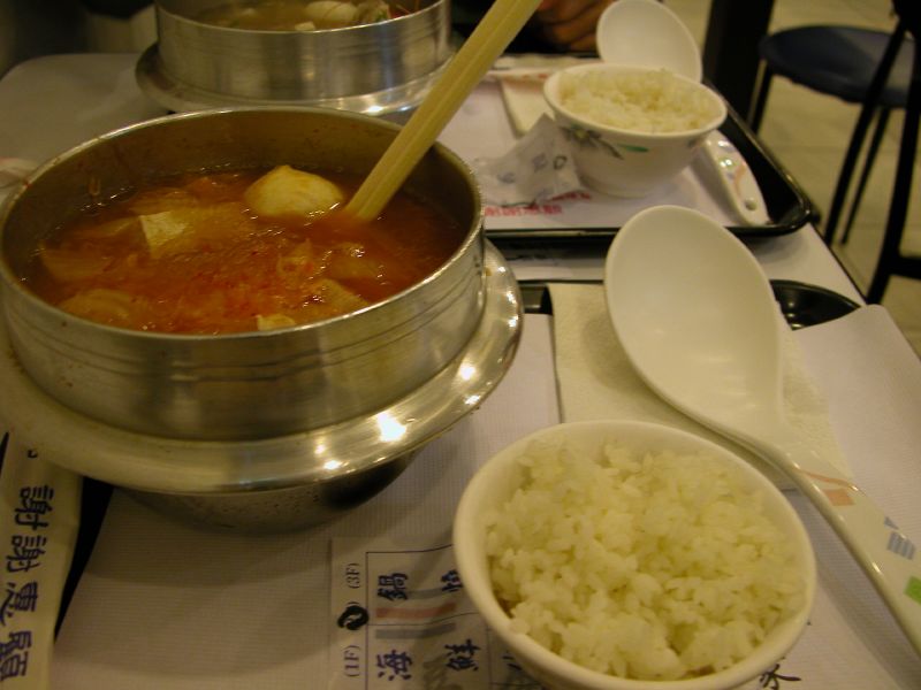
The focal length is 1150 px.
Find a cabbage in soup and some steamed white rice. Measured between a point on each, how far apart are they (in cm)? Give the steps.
Cabbage in soup: at (236, 252), depth ≈ 45.5 cm
Steamed white rice: at (640, 561), depth ≈ 38.8 cm
Difference in the image plane ≈ 18.6 cm
Depth difference = 45.5 − 38.8 = 6.7 cm
Total distance = √(difference in the image plane² + depth difference²) = √(18.6² + 6.7²) = 19.8 cm
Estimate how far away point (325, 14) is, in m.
0.670
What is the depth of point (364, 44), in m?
0.594
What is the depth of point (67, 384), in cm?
38.9
